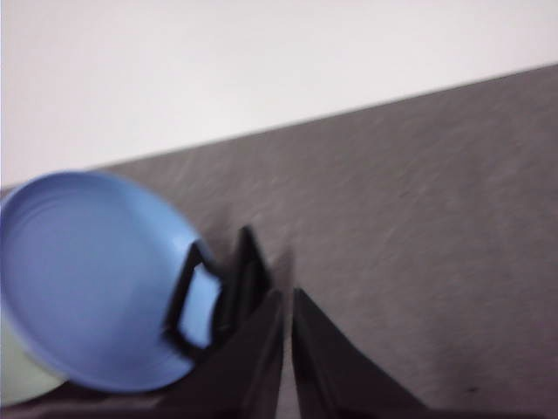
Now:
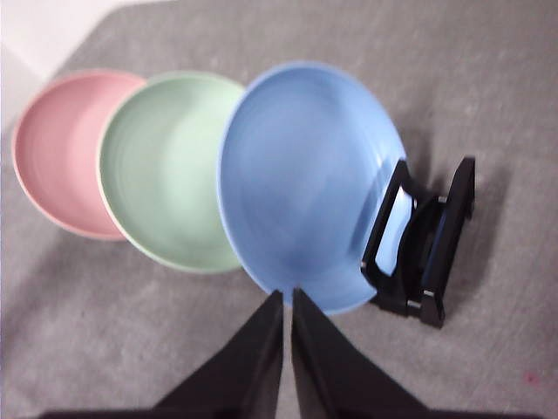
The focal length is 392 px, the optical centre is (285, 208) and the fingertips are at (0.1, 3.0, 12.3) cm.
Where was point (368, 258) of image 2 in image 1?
[169, 324]
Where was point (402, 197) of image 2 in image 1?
[205, 282]
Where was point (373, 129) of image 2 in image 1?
[171, 228]
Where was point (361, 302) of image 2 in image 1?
[178, 378]
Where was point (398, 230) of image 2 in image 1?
[206, 312]
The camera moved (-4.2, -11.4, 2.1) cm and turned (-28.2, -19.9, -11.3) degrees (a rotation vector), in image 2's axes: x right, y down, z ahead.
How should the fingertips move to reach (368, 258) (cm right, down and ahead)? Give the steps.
Same point in image 1: (169, 324)
Lens distortion: small
With the camera's turn undone = (169, 324) rotated by (28.2, 19.9, 11.3) degrees = (310, 115)
Disparity in y = 115 − 258 = -143 px
Pixels from centre = 115 − 208 = -93 px
Depth = (focal length × move down − pixels from centre × move ahead) ÷ disparity = (392 × (-11.4) − (-93) × 2.1) ÷ (-143) = (-4468.8 − (-195.3)) ÷ (-143) = -4273.5 ÷ (-143) = 29.9 cm
Right of the camera = (x − centre x) × depth ÷ focal length = (368 − 285) × 29.9 ÷ 392 = 6.3 cm
Down from the camera = (y − centre y) × depth ÷ focal length = (258 − 208) × 29.9 ÷ 392 = 3.8 cm
From the fingertips = (right, down, depth) − fingertips = (6.3, 3.8, 29.9) − (0.1, 3.0, 12.3) = (6.2, 0.8, 17.6) cm
Would closing now pinch that exact spot? no
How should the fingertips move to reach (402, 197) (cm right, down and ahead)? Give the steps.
Same point in image 1: (205, 282)
Lens distortion: small
With the camera's turn undone = (205, 282) rotated by (28.2, 19.9, 11.3) degrees = (351, 80)
Disparity in y = 80 − 197 = -117 px
Pixels from centre = 80 − 208 = -128 px
Depth = (focal length × move down − pixels from centre × move ahead) ÷ disparity = (392 × (-11.4) − (-128) × 2.1) ÷ (-117) = (-4468.8 − (-268.8)) ÷ (-117) = -4200 ÷ (-117) = 35.9 cm
Right of the camera = (x − centre x) × depth ÷ focal length = (402 − 285) × 35.9 ÷ 392 = 10.7 cm
Down from the camera = (y − centre y) × depth ÷ focal length = (197 − 208) × 35.9 ÷ 392 = -1.0 cm
From the fingertips = (right, down, depth) − fingertips = (10.7, -1.0, 35.9) − (0.1, 3.0, 12.3) = (10.6, -4.0, 23.6) cm
Would closing now pinch that exact spot? no
